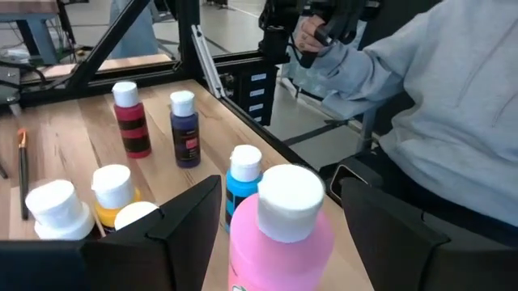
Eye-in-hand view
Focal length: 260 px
**Question:** teleop check: sideways distance from claw to the paint bottle located at (184, 115) (cm)? Just the number. Count left as positive.
**Answer:** +10.1

**Question:** teleop check: sideways distance from claw to the yellow-orange bottle located at (117, 194) (cm)? Just the number. Use signs: + is left.
**Answer:** +11.4

**Question:** What is the up/down distance the TCP must travel in the tool frame to align with the yellow-orange bottle located at (117, 194) (cm)? Just the number. Count down as positive.
**Answer:** +4.1

**Question:** how much to move the arm left or right and up or down so it lines up with the pink bottle located at (281, 233)
In cm, please. Just the number. Positive means left and down.
**Answer:** (+0.2, +1.6)

**Question:** Is the yellow-orange bottle located at (117, 194) still farther away than 9.9 centimeters along the line the tool tip is pointing? Reply YES or NO.
**Answer:** NO

**Question:** How much more must the gripper move forward for its fingers to be level with the paint bottle located at (184, 115) (cm)? Just the number.
**Answer:** 20.5

